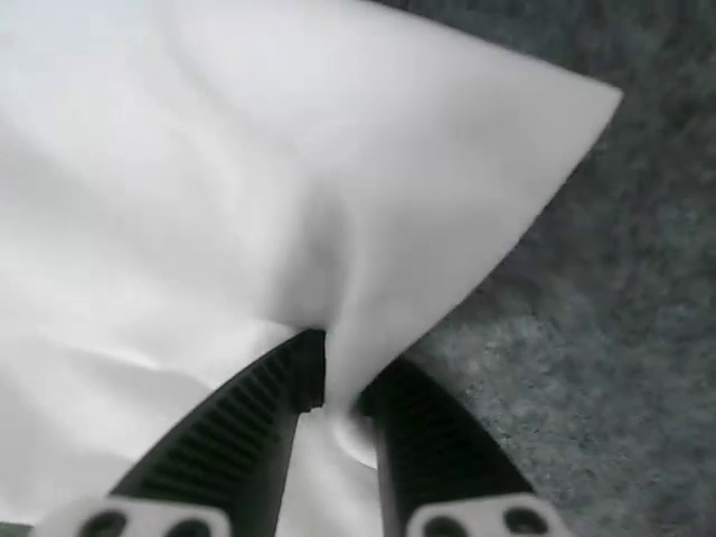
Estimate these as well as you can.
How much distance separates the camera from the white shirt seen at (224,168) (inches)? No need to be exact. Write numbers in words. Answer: Four inches.
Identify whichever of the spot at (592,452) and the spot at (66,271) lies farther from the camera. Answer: The spot at (592,452).
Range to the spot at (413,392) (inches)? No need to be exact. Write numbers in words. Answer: Four inches.
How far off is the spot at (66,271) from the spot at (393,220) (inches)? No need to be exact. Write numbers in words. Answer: Three inches.
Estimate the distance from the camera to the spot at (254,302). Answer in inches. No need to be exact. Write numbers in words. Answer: Five inches.
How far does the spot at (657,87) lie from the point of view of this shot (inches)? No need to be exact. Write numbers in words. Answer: Four inches.
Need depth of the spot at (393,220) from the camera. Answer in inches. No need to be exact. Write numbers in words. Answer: Four inches.
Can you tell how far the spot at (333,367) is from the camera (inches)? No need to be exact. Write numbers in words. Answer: Five inches.
